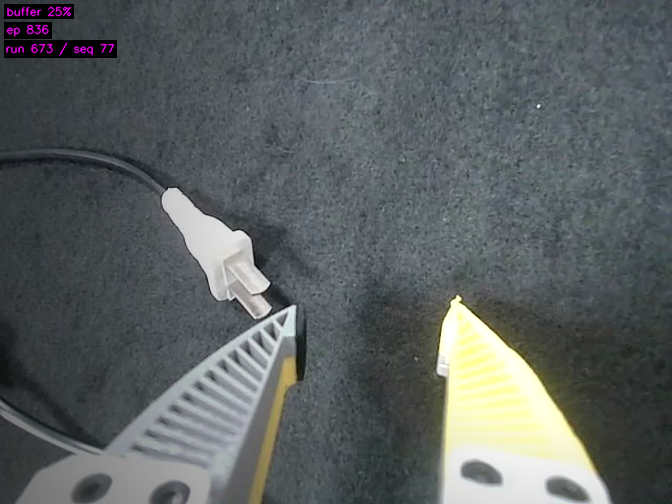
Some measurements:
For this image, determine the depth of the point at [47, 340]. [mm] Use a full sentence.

The point at [47, 340] appears at a camera distance of 179 millimetres.

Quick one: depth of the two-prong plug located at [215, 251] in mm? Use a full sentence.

Along the camera's viewing axis, the two-prong plug located at [215, 251] is 138 millimetres out.

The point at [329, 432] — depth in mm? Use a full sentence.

Measured from the camera, the point at [329, 432] is 140 millimetres away.

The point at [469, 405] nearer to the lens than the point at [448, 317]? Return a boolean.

true

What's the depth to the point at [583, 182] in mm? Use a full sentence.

The point at [583, 182] is at a depth of 125 millimetres.

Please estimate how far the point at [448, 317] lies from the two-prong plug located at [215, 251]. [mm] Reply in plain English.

Straight-line distance, the point at [448, 317] to the two-prong plug located at [215, 251]: 67 millimetres.

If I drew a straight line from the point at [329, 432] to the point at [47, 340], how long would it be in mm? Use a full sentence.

From the point at [329, 432] to the point at [47, 340] it is 113 millimetres.

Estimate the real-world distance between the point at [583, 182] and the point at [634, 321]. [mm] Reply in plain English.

Straight-line distance, the point at [583, 182] to the point at [634, 321]: 37 millimetres.

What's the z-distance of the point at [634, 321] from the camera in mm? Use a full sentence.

From the viewpoint of this photo, the point at [634, 321] is 118 millimetres away.

